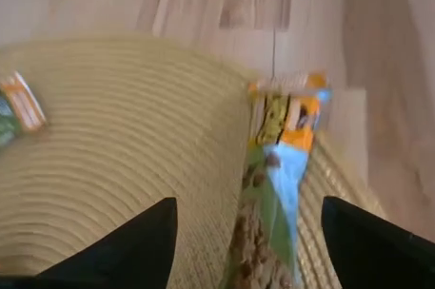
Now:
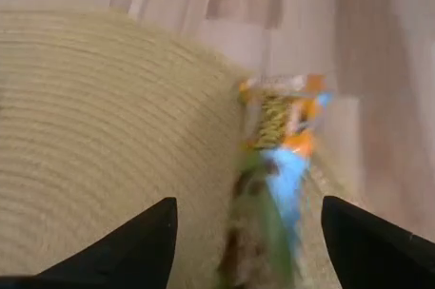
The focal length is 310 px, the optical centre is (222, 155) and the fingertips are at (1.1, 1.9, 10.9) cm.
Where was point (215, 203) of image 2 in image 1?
[230, 194]
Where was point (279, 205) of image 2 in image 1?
[280, 195]
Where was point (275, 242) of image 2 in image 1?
[276, 228]
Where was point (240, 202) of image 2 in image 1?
[246, 192]
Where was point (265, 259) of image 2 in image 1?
[265, 241]
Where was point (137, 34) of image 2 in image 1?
[159, 50]
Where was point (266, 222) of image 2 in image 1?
[267, 210]
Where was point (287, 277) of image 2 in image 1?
[288, 258]
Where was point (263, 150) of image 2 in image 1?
[265, 146]
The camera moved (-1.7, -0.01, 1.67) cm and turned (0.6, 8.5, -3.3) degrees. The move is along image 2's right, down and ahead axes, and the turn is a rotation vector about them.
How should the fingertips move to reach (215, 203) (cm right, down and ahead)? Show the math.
Same point in image 1: (230, 194)
Lens distortion: small
With the camera's turn undone = (230, 194) rotated by (-0.6, -8.5, 3.3) degrees = (181, 197)
Shift in x = 181 − 215 = -34 px
Pixels from centre = 181 − 222 = -41 px
Depth = (focal length × move right − pixels from centre × move ahead) ÷ shift = (310 × (-1.7) − (-41) × 1.67) ÷ (-34) = (-527 − (-68.47)) ÷ (-34) = -458.53 ÷ (-34) = 13.5 cm
Right of the camera = (x − centre x) × depth ÷ focal length = (215 − 222) × 13.5 ÷ 310 = -0.3 cm
Down from the camera = (y − centre y) × depth ÷ focal length = (203 − 155) × 13.5 ÷ 310 = 2.1 cm
From the fingertips = (right, down, depth) − fingertips = (-0.3, 2.1, 13.5) − (1.1, 1.9, 10.9) = (-1.4, 0.2, 2.6) cm
Between the fingers? no
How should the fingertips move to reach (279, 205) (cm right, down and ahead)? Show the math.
Same point in image 1: (280, 195)
Lens distortion: small
With the camera's turn undone = (280, 195) rotated by (-0.6, -8.5, 3.3) degrees = (231, 200)
Shift in x = 231 − 279 = -48 px
Pixels from centre = 231 − 222 = 9 px
Depth = (focal length × move right − pixels from centre × move ahead) ÷ shift = (310 × (-1.7) − 9 × 1.67) ÷ (-48) = (-527 − 15.03) ÷ (-48) = -542.03 ÷ (-48) = 11.3 cm
Right of the camera = (x − centre x) × depth ÷ focal length = (279 − 222) × 11.3 ÷ 310 = 2.1 cm
Down from the camera = (y − centre y) × depth ÷ focal length = (205 − 155) × 11.3 ÷ 310 = 1.8 cm
From the fingertips = (right, down, depth) − fingertips = (2.1, 1.8, 11.3) − (1.1, 1.9, 10.9) = (1.0, -0.1, 0.4) cm
Between the fingers? yes
